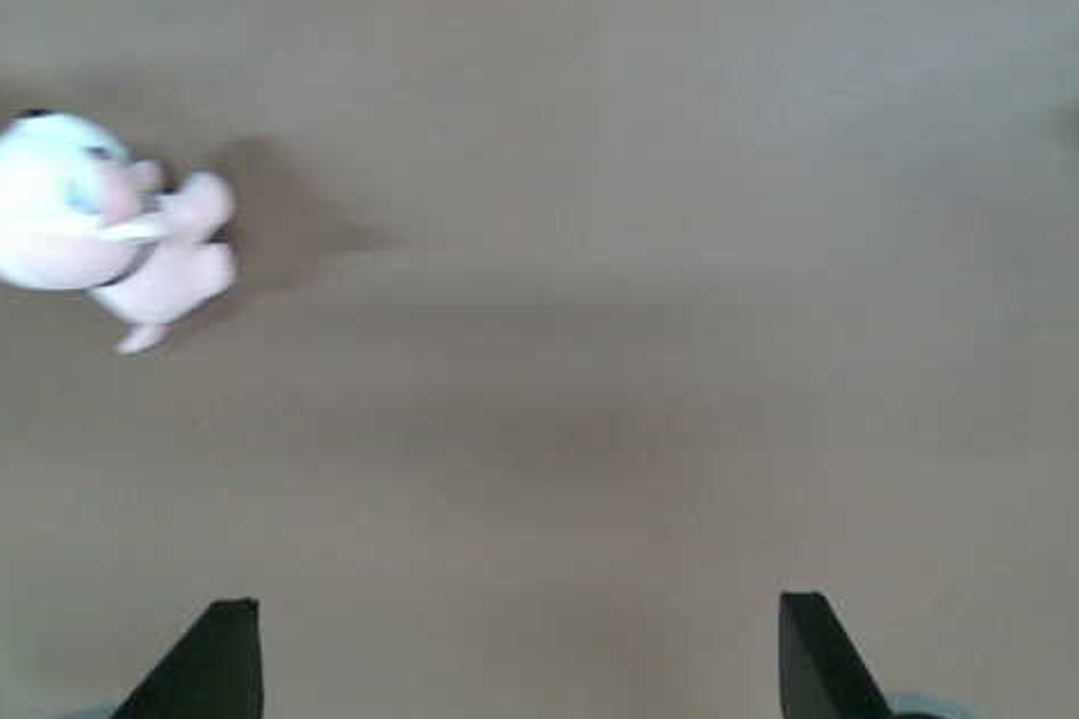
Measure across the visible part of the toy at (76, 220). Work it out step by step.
True size ≈ 10.5 cm
Edge pixels: (39, 288), (120, 143)
Size in the image = √((120 - 39)² + (288 - 143)²) = 166 px
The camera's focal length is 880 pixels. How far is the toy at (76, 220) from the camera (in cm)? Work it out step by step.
Depth = focal length · true size / size in the image = 880 · 10.5 / 166 = 55.7 cm
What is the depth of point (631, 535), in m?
0.656
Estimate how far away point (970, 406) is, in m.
0.597
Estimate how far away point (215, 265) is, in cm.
66.2
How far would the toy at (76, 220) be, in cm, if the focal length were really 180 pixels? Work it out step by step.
Depth = focal length · true size / size in the image = 180 · 10.5 / 166 = 11.4 cm
